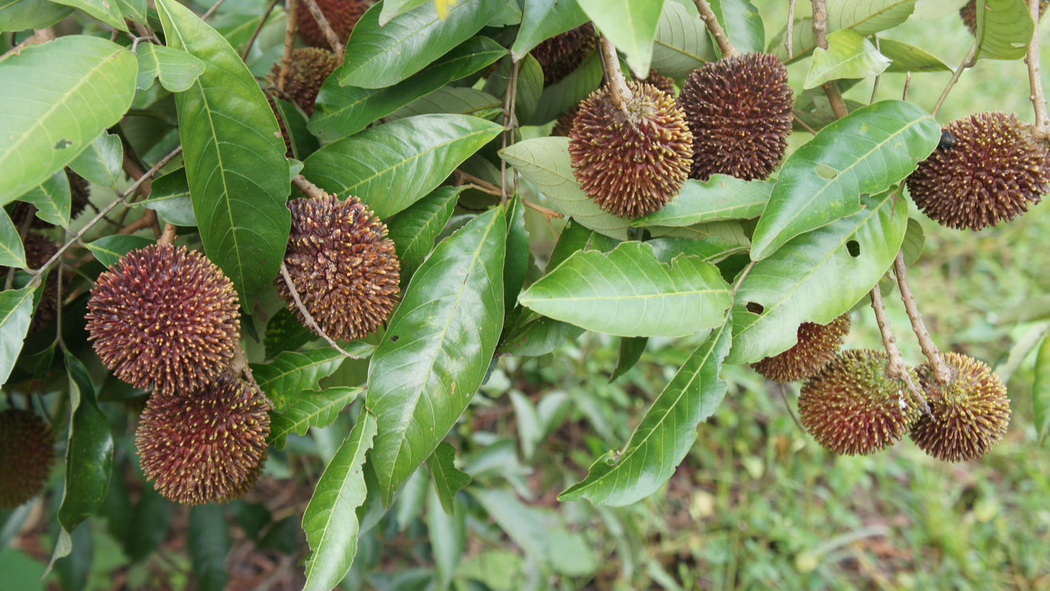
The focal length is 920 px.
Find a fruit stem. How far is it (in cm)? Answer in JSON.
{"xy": [918, 324], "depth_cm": 35.4}
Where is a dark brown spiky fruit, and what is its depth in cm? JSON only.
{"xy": [164, 319], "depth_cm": 30.4}
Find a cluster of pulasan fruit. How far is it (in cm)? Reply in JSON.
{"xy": [183, 371], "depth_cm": 31.0}
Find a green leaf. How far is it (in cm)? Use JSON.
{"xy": [230, 156], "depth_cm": 31.4}
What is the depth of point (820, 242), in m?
0.332
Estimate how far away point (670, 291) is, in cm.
31.4
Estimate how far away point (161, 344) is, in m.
0.304
